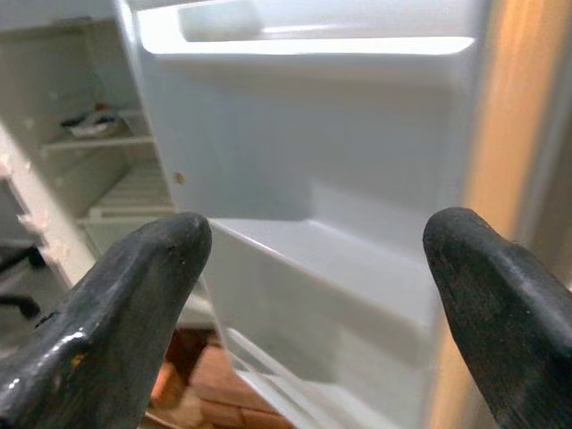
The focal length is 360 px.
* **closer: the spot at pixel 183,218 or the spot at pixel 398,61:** spot at pixel 183,218
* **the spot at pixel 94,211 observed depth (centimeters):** 78.9
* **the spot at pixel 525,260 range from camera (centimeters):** 6.9
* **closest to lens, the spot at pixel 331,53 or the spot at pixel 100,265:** spot at pixel 100,265
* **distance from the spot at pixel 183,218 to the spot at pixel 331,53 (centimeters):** 18.0
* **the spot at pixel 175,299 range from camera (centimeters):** 8.3
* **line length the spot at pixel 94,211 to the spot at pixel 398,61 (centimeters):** 76.6
